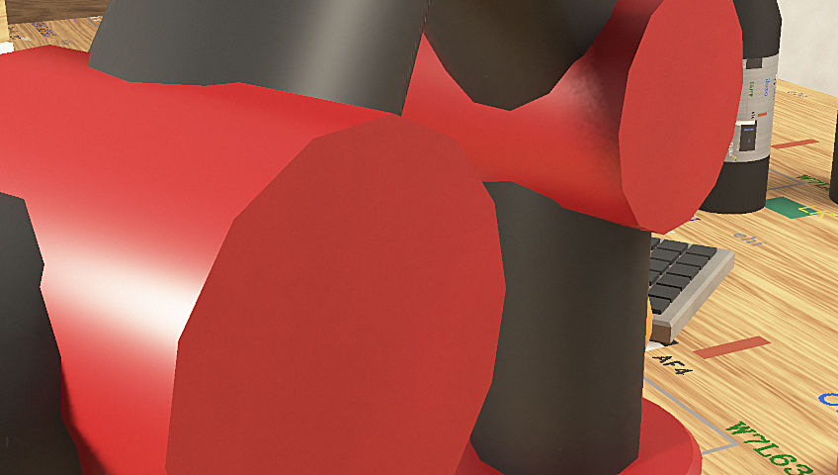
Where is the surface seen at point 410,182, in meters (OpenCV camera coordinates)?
(-0.002, -0.010, 0.242)

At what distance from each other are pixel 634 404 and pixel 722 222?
415mm

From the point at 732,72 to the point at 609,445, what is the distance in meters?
0.158

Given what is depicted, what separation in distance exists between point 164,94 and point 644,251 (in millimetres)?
290

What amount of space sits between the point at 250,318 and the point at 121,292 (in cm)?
2.2

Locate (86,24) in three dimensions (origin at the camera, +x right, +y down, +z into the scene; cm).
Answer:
(-42.9, -27.5, 163.1)

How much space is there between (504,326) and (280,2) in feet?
0.842

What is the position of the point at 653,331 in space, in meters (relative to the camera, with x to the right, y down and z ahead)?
(0.134, 0.053, 0.720)

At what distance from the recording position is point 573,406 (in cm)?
50.5

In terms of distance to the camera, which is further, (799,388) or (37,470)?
(799,388)

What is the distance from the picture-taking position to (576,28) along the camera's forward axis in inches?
16.92

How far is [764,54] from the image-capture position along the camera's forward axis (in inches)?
34.87

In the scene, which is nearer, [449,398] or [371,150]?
[371,150]

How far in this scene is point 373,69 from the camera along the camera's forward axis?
0.279 m

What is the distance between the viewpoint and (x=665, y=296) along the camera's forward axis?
74.2 centimetres

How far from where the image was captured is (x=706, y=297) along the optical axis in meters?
0.772

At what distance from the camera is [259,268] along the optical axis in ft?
0.702

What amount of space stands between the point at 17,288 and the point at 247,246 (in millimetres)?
44

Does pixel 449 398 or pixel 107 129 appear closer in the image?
pixel 107 129

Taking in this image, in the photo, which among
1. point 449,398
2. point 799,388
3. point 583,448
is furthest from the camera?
point 799,388

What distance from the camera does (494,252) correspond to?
27.1 centimetres

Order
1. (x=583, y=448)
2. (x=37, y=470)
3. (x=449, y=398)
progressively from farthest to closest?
(x=583, y=448) → (x=449, y=398) → (x=37, y=470)

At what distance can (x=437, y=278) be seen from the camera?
0.256 meters
